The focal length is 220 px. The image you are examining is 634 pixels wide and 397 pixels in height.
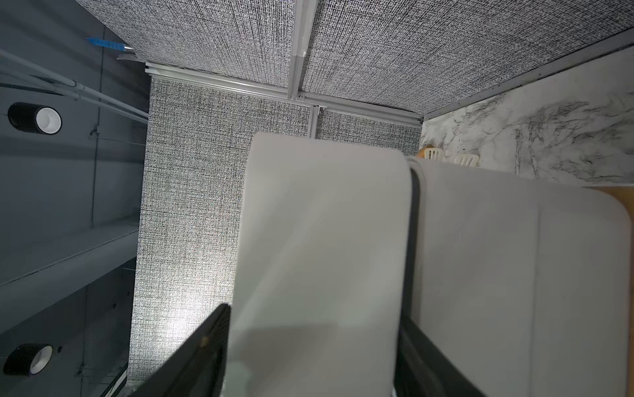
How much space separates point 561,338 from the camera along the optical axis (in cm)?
10.2

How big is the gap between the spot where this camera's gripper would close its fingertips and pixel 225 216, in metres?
0.78

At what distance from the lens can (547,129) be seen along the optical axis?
0.41 m

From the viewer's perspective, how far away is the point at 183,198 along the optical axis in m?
0.80

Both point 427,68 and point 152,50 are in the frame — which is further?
point 152,50

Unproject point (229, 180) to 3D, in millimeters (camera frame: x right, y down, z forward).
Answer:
(-290, -43, 806)

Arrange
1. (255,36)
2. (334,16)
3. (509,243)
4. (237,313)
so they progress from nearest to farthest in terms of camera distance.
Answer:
(237,313)
(509,243)
(334,16)
(255,36)

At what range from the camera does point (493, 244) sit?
9.8 centimetres

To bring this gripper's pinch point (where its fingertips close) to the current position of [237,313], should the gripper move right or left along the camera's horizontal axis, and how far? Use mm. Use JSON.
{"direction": "left", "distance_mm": 24}

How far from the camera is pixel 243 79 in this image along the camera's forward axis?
0.76 metres

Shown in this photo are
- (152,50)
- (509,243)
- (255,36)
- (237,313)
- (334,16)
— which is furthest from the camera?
(152,50)

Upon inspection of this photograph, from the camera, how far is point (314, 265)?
0.243 feet

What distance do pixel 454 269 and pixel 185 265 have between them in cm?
91.3

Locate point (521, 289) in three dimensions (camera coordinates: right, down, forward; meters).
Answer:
(0.096, 0.041, 0.099)

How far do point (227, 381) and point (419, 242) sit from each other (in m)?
0.08

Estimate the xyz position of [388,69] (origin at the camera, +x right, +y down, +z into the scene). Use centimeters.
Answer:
(19.7, -28.2, 54.7)

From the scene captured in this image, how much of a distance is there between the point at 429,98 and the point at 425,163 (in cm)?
68.2

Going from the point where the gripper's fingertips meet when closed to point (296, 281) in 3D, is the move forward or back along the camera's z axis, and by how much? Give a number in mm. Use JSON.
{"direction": "back", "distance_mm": 21}

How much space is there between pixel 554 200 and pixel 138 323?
1.12 metres

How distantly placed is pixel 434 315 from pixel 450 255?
24 mm

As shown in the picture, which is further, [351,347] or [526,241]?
[526,241]

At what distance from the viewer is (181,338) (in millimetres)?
829

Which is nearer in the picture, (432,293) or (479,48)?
(432,293)

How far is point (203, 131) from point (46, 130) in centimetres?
164.7

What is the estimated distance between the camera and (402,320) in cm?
8.2

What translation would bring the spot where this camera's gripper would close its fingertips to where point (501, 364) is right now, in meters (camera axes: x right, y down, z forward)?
(0.083, 0.019, 0.001)

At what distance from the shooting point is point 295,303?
0.242ft
